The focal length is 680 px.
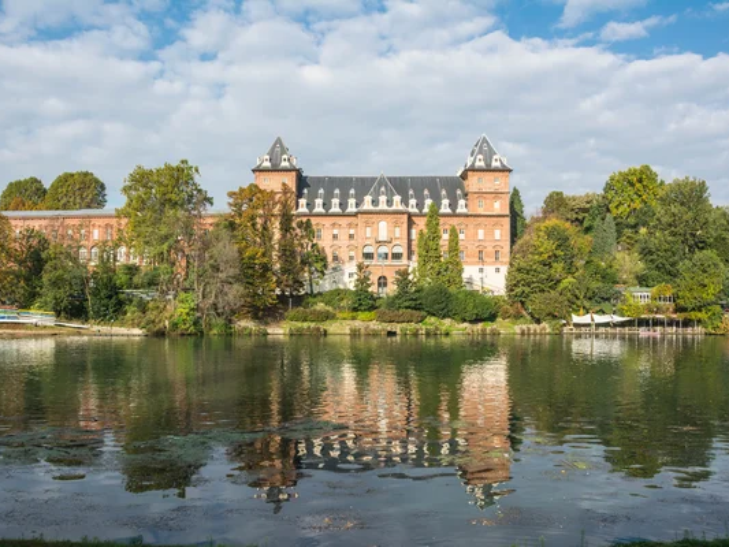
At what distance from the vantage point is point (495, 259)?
78.6 meters

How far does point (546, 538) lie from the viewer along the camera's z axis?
36.6ft

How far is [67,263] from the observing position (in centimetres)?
6187

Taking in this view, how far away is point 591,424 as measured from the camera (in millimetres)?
20440

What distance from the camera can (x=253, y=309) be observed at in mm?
62013

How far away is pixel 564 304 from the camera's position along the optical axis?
62311 mm

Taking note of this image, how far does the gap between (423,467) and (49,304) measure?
2034 inches

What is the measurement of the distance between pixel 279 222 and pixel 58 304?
67.1ft

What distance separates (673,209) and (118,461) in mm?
68600

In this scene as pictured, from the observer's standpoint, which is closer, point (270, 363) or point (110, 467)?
point (110, 467)

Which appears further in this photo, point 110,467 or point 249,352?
point 249,352

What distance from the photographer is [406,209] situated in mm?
77025

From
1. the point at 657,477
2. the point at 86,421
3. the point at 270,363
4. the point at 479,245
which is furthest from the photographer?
the point at 479,245

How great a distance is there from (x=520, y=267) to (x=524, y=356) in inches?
996

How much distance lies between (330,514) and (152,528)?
303 cm

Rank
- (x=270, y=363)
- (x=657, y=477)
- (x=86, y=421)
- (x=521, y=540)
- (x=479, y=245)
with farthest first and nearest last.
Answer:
(x=479, y=245), (x=270, y=363), (x=86, y=421), (x=657, y=477), (x=521, y=540)

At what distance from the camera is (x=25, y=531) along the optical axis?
36.5ft

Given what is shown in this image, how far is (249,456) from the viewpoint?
1610cm

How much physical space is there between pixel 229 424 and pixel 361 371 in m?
13.6

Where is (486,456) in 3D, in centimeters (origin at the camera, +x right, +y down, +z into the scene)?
(291, 437, 1639)

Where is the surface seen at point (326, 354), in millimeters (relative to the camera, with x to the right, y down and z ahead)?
(-2290, 4863, 40864)

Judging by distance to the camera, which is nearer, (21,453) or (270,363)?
(21,453)

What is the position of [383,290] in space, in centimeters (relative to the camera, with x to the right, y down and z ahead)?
(208, 187, 7457)
